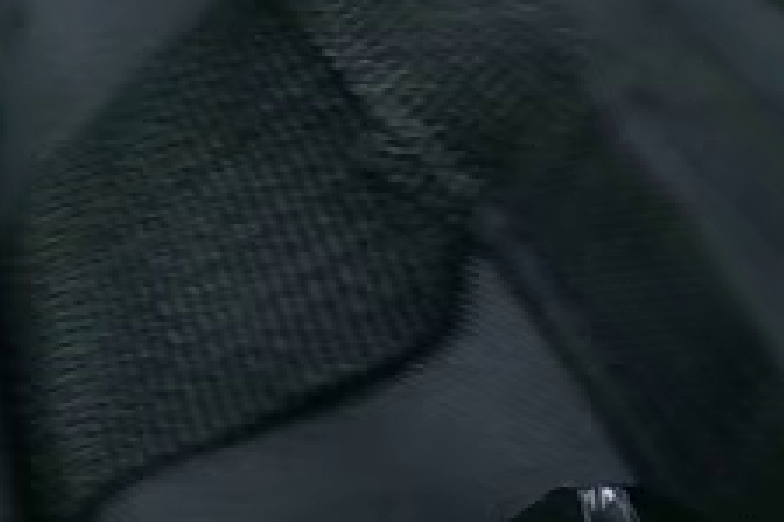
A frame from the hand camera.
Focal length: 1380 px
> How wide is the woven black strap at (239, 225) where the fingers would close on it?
56 millimetres
